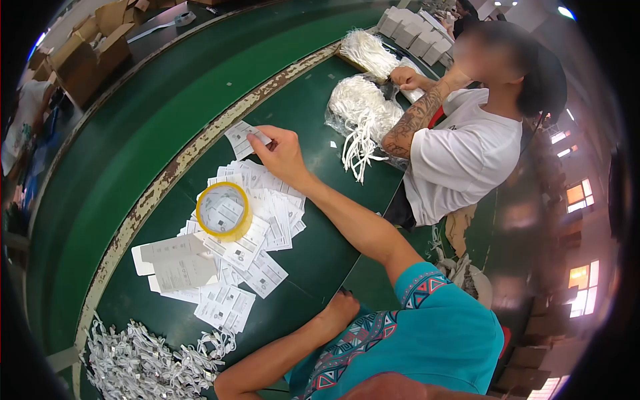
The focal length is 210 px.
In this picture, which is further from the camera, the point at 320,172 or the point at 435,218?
the point at 435,218

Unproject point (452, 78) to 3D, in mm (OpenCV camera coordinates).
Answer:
(353, -292, 364)

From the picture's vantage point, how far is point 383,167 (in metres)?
0.50

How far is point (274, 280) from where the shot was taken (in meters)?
0.36

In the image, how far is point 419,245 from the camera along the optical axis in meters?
1.26

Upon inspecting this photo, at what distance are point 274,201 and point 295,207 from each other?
1.64 inches

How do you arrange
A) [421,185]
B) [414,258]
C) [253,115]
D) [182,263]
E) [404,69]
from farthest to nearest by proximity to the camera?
[421,185]
[404,69]
[253,115]
[414,258]
[182,263]

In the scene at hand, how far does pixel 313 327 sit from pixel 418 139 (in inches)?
17.78

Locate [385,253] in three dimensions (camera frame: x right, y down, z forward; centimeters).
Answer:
(14.7, 11.9, 38.3)

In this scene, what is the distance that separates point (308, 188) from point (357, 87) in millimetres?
346

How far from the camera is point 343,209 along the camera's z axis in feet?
1.23

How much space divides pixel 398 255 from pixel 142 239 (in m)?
0.52

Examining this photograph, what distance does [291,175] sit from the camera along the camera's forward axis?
363 mm

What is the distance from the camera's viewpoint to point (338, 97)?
486 mm

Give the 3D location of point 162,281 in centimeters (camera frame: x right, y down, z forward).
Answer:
(-28.2, 16.4, 28.2)

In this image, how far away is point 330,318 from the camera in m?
0.34

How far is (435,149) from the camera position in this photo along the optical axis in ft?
1.30

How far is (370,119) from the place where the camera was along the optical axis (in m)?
0.47

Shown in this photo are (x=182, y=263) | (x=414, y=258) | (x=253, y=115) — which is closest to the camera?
(x=182, y=263)

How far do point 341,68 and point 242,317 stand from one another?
721mm

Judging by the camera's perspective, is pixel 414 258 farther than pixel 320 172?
No

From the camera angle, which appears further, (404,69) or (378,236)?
(404,69)

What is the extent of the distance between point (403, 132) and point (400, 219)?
356 millimetres
